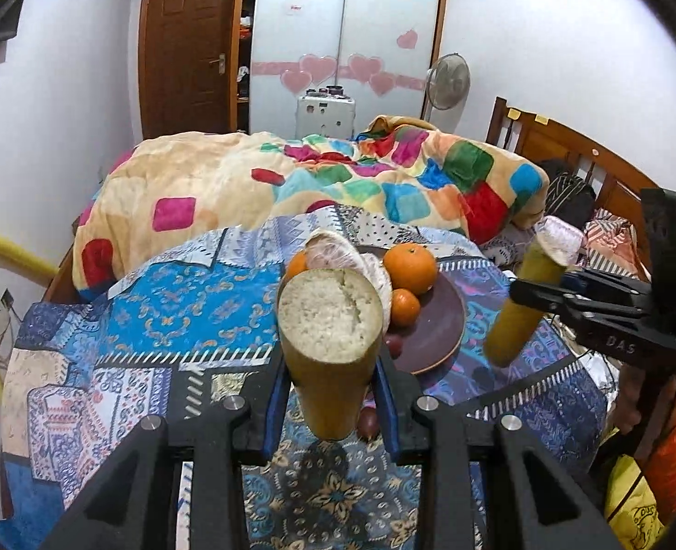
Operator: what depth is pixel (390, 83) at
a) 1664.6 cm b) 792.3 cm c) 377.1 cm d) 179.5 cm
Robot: d) 179.5 cm
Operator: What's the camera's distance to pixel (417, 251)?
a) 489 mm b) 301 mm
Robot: b) 301 mm
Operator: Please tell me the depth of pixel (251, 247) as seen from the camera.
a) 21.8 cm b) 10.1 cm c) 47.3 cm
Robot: c) 47.3 cm
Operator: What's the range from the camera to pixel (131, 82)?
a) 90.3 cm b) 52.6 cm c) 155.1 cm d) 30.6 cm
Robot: c) 155.1 cm
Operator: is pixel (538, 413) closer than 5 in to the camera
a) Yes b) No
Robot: b) No
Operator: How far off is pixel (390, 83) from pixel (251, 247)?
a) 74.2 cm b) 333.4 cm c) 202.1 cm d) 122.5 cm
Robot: c) 202.1 cm
